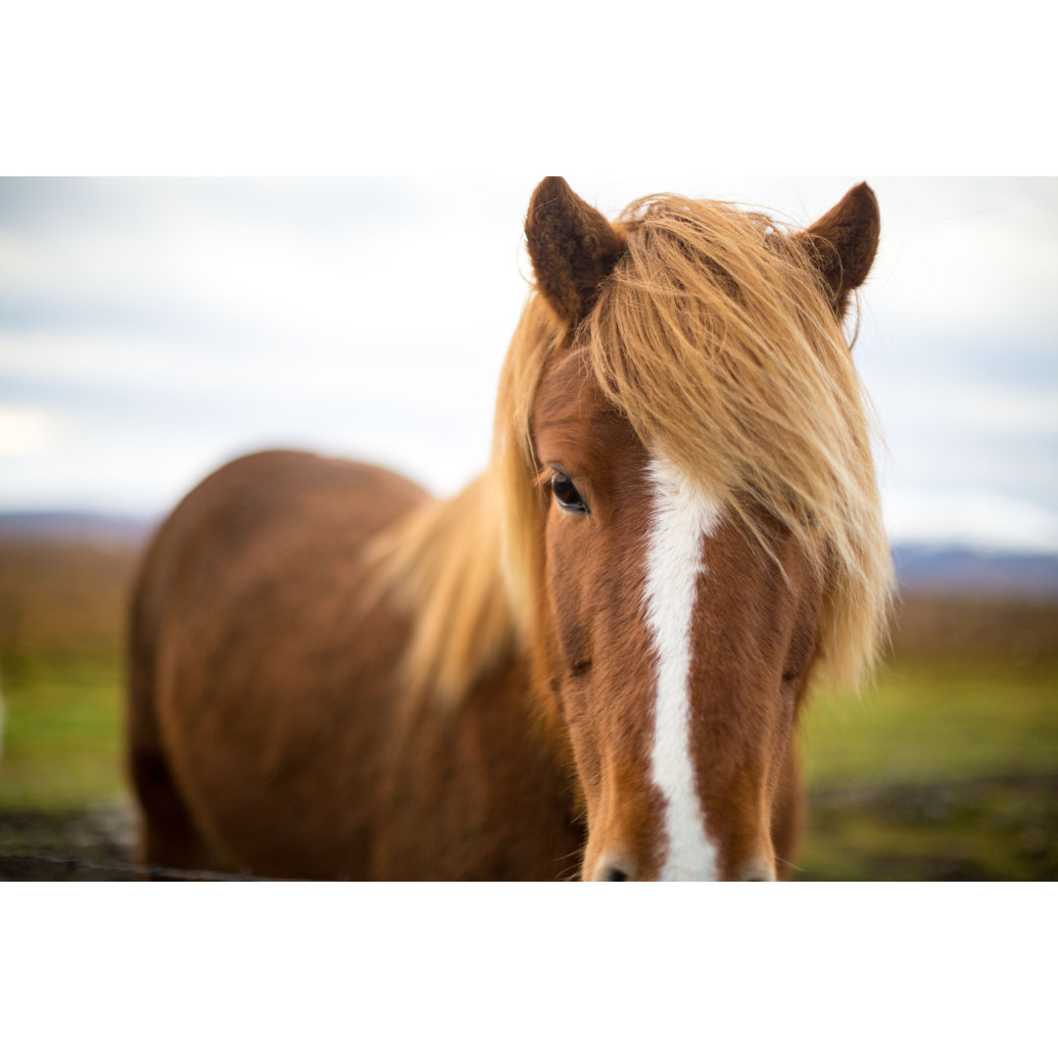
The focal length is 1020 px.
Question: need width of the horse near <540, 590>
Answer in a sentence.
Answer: The real-world width of the horse near <540, 590> is close to 585 millimetres.

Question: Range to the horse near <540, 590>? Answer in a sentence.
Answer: The distance between the camera and the horse near <540, 590> comes out to 1007 millimetres.

